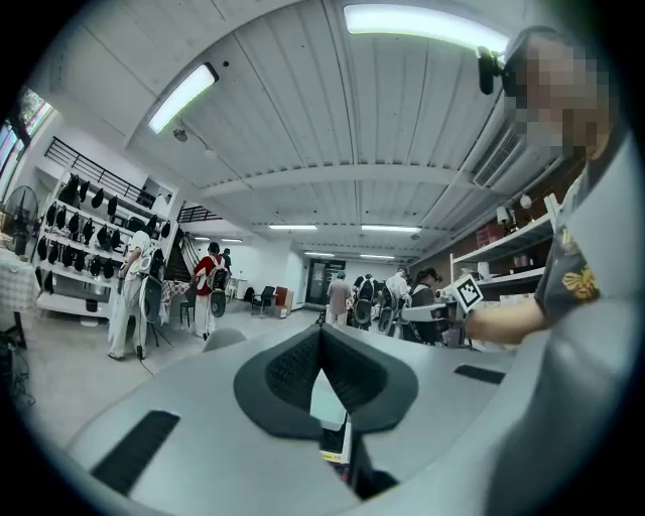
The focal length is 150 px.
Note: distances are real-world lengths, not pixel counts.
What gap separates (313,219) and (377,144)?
2597 millimetres

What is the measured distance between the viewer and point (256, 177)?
2.40 meters

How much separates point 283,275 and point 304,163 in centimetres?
391.4

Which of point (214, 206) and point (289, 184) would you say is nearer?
point (289, 184)

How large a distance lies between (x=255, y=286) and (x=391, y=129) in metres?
5.80

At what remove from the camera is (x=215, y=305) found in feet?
7.44

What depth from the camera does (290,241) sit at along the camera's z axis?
5.38 m

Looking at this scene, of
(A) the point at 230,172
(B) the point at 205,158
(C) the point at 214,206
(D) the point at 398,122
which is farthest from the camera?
(C) the point at 214,206

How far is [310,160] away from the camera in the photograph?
2.04 metres

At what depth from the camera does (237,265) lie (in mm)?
5582

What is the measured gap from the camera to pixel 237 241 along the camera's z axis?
5.68 metres

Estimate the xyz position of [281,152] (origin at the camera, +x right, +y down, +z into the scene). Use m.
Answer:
(-0.590, -1.500, 1.915)

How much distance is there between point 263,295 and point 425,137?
541.1cm

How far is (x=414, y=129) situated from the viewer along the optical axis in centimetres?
126.5

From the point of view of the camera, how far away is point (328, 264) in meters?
5.57

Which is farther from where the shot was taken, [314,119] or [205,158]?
[205,158]

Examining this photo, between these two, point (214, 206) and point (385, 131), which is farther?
point (214, 206)

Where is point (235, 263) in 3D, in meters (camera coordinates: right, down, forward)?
(-3.498, 0.309, 5.611)

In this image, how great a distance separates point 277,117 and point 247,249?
5100 mm

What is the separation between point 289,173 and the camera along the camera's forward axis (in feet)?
7.31

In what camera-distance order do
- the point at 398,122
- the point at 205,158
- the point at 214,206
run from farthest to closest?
the point at 214,206 → the point at 205,158 → the point at 398,122

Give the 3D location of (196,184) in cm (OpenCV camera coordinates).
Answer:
(-288.0, -162.2, 268.0)

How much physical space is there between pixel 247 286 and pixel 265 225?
250.2 cm
